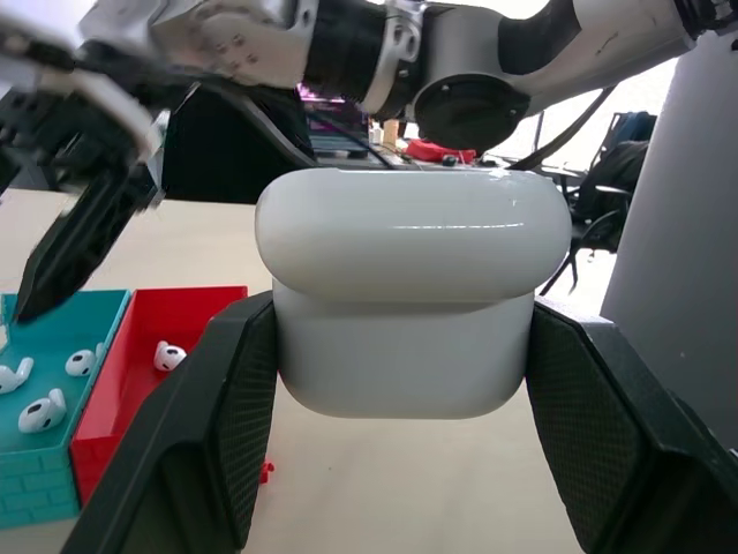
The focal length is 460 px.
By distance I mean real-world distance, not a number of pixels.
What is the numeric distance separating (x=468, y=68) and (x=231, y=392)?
9.97 inches

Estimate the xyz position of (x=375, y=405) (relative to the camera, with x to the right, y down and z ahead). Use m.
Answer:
(0.001, 0.025, 0.091)

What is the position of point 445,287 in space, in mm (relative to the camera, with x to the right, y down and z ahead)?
(13, 1, 77)

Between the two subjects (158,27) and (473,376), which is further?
(158,27)

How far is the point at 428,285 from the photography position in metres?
0.08

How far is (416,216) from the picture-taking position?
0.07 meters

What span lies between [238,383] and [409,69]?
247mm

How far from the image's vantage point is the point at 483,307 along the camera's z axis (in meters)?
0.08

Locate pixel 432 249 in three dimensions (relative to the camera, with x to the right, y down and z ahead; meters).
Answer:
(0.010, -0.005, 0.074)

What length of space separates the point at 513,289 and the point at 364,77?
0.23 m

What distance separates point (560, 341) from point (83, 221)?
0.691ft

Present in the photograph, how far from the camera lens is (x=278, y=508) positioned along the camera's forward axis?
0.25 metres

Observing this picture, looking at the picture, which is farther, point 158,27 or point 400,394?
point 158,27

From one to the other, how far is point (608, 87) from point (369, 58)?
0.491 feet

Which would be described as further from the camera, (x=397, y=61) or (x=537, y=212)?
(x=397, y=61)

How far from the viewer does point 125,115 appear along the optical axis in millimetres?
223

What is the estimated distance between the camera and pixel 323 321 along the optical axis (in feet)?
0.28

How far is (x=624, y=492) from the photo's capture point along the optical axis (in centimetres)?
6.1

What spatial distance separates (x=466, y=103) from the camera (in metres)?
0.27

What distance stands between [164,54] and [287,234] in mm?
215

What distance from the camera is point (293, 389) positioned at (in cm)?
9.3
